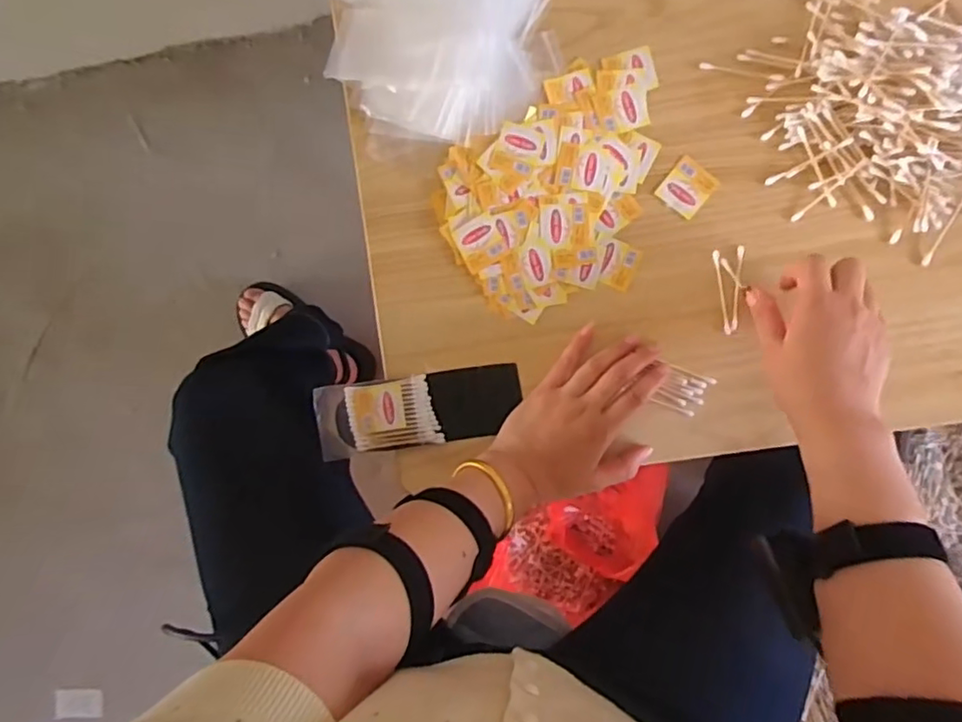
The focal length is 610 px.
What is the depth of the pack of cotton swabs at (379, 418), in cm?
55.0
